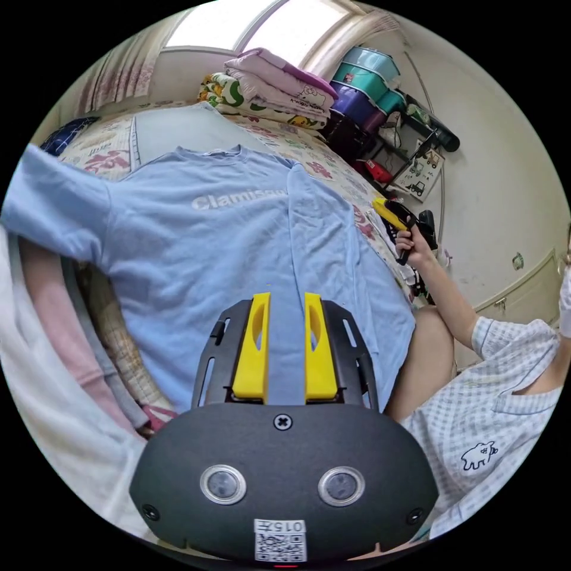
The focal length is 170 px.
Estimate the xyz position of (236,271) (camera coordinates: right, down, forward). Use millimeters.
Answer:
(-74, -29, 237)

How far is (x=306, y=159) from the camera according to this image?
65.3 cm

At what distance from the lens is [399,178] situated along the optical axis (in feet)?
4.688

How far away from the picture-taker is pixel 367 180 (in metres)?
1.589

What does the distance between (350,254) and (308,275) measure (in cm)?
16.5

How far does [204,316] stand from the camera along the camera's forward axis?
193 millimetres

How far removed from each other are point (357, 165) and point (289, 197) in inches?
75.48

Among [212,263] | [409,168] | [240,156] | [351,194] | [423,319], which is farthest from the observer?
[409,168]

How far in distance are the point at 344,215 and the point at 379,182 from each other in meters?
1.705

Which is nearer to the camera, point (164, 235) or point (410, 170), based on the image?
point (164, 235)

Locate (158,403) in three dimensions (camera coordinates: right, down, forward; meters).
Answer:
(-0.156, 0.136, 0.138)

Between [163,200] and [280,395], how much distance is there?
1.191 ft

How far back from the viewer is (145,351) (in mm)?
150

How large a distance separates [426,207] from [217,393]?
2575 mm

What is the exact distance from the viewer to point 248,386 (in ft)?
0.205

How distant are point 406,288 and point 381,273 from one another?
220 mm

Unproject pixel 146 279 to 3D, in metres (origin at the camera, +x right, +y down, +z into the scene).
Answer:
(-0.181, -0.014, 0.169)

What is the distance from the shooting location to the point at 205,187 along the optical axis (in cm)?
28.2

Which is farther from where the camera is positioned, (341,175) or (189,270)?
(341,175)

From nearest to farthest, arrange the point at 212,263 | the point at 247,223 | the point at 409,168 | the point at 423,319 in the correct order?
the point at 212,263
the point at 247,223
the point at 423,319
the point at 409,168

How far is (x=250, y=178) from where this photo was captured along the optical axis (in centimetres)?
35.9

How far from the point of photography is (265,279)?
25.6 cm

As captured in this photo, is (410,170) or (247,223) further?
(410,170)
